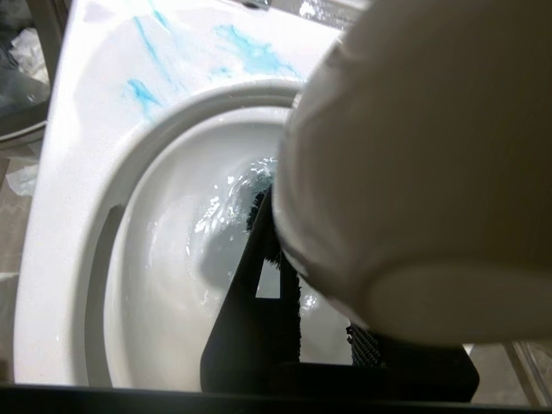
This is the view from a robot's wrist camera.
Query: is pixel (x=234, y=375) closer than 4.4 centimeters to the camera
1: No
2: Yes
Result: 1: No
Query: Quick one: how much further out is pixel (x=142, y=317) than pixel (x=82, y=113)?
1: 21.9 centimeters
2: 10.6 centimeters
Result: 2: 10.6 centimeters
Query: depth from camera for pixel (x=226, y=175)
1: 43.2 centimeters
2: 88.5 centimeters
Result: 1: 43.2 centimeters
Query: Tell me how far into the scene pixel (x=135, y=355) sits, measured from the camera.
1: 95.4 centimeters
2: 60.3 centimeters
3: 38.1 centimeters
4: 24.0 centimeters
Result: 3: 38.1 centimeters
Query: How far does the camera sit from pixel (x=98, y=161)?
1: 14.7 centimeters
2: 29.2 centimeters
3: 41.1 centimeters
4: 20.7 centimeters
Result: 2: 29.2 centimeters
